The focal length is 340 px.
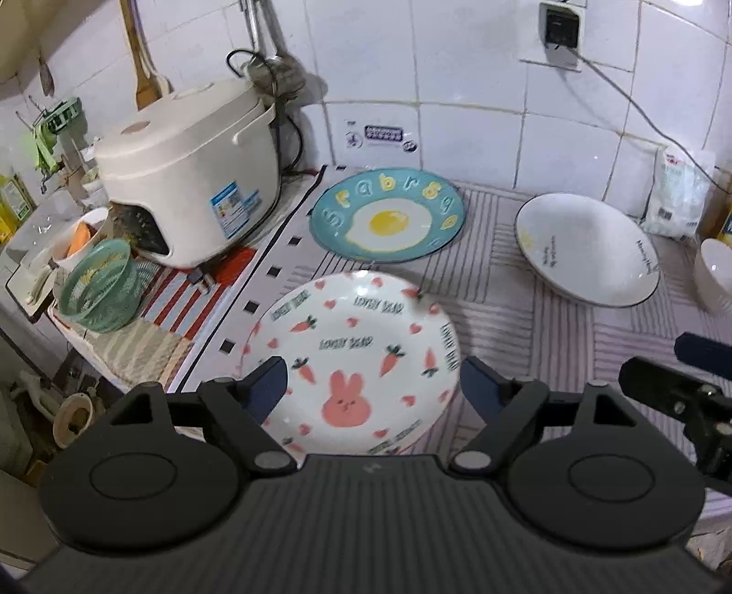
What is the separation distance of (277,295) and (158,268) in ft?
0.742

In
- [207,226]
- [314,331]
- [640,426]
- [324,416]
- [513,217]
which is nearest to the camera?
[640,426]

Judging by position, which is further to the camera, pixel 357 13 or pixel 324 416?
pixel 357 13

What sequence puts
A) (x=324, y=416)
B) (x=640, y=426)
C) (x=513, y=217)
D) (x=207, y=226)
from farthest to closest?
(x=513, y=217)
(x=207, y=226)
(x=324, y=416)
(x=640, y=426)

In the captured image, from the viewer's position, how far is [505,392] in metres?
0.104

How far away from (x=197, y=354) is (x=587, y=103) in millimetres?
577

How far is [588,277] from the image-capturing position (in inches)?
13.66

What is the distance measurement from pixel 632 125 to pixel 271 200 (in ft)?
1.767

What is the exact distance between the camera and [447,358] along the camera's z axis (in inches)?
11.25

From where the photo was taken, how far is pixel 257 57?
0.361 meters

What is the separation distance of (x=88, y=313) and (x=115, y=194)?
15.2cm

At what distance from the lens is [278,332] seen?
334 millimetres

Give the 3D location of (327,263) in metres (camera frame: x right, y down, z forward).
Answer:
(-0.052, -0.023, 0.415)

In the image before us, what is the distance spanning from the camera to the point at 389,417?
277 mm

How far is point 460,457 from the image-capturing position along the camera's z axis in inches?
2.39

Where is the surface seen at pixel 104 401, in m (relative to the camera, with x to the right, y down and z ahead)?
(-1.227, 0.552, 1.148)

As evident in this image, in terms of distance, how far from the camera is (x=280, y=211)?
49.7 cm

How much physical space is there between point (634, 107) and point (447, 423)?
456 millimetres

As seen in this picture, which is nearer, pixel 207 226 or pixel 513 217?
pixel 207 226

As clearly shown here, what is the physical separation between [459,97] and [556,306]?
0.983 ft

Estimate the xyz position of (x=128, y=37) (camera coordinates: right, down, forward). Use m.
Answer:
(-0.465, -0.470, 0.398)

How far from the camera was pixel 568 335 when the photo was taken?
0.307m

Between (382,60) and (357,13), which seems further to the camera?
(382,60)
